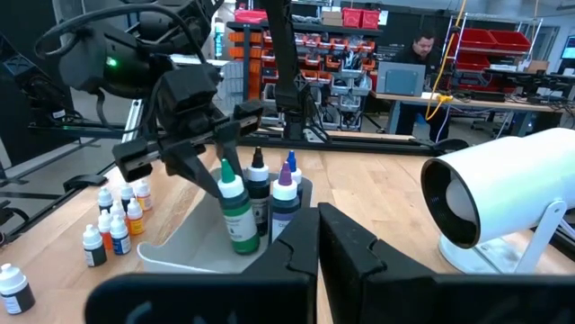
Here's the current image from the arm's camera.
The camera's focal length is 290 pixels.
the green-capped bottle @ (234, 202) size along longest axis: 113 mm
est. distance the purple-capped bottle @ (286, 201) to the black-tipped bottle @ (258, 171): 56 mm
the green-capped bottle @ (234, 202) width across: 30 mm
